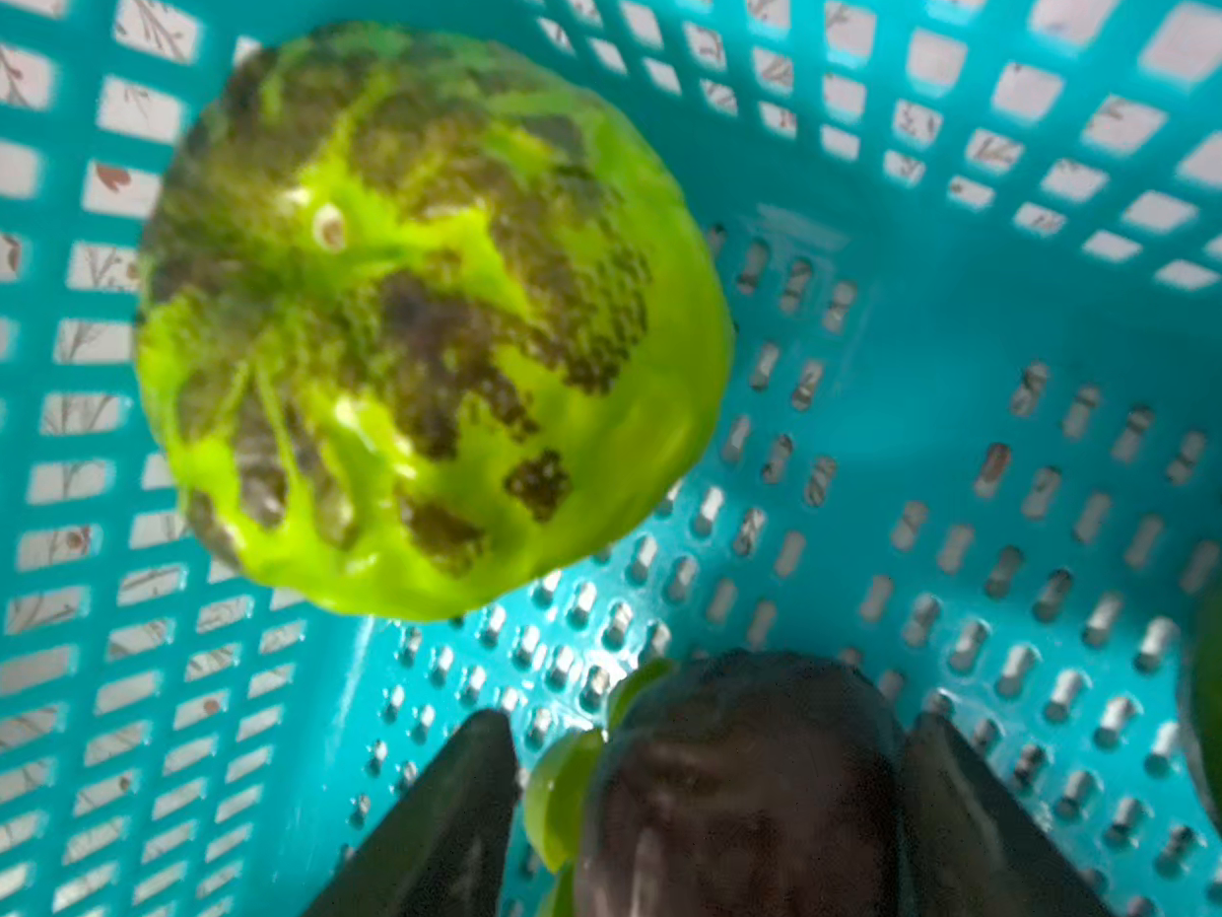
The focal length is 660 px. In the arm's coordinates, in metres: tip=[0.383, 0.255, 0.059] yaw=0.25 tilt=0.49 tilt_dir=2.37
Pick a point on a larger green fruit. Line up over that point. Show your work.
Larger green fruit: at (436, 337)
Where the gripper would land: (710, 758)
Error right in the image ≈ -0.024 m
Error up in the image ≈ 0.056 m
Image right, in the arm's axes = (cos(yaw), sin(yaw)) = (cos(0.25), sin(0.25)) = (0.969, 0.247)
Image up, in the arm's axes = (-sin(yaw), cos(yaw)) = (-0.247, 0.969)
Move = error right × image right + error up × image up = -0.024 × (0.969, 0.247) + 0.056 × (-0.247, 0.969) = (-0.037, 0.048) m
Target = tip + move = (0.383, 0.255) + (-0.037, 0.048) = (0.346, 0.303) m
Distance to move = √((-0.037)² + 0.048²) = 0.061 m
Lined up before the move (within 0.02 m)? 0.061 ≥ 0.02, so no
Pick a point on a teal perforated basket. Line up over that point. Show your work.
Teal perforated basket: at (1152, 124)
Where the gripper would land: (710, 758)
Error right in the image ≈ 0.052 m
Error up in the image ≈ 0.080 m
Image right, in the arm's axes = (cos(yaw), sin(yaw)) = (cos(0.25), sin(0.25)) = (0.969, 0.247)
Image up, in the arm's axes = (-sin(yaw), cos(yaw)) = (-0.247, 0.969)
Move = error right × image right + error up × image up = 0.052 × (0.969, 0.247) + 0.080 × (-0.247, 0.969) = (0.031, 0.090) m
Target = tip + move = (0.383, 0.255) + (0.031, 0.090) = (0.414, 0.345) m
Distance to move = √(0.031² + 0.090²) = 0.095 m
Lined up before the move (within 0.02 m)? 0.095 ≥ 0.02, so no
